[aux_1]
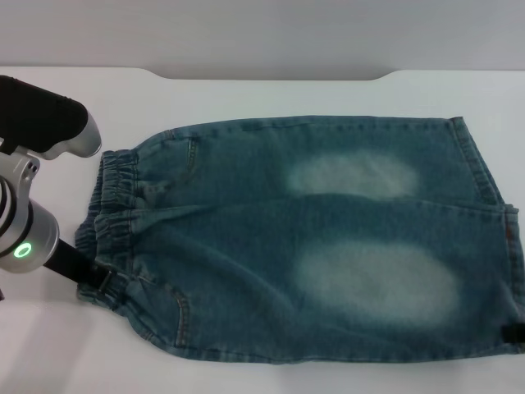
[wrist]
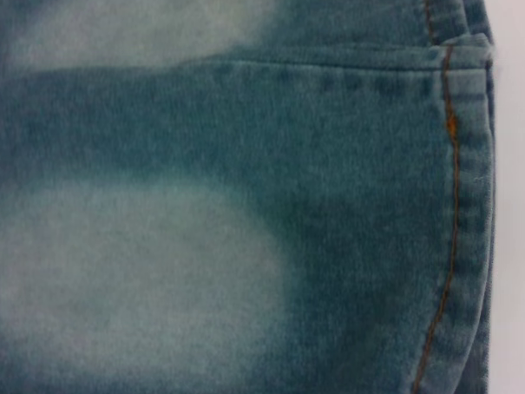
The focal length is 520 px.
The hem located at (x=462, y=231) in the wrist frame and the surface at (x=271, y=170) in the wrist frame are 8.5 cm apart.
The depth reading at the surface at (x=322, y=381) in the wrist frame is 21.5 cm.
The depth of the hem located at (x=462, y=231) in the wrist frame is 21.1 cm.
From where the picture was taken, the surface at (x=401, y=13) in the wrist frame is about 24.8 cm away.
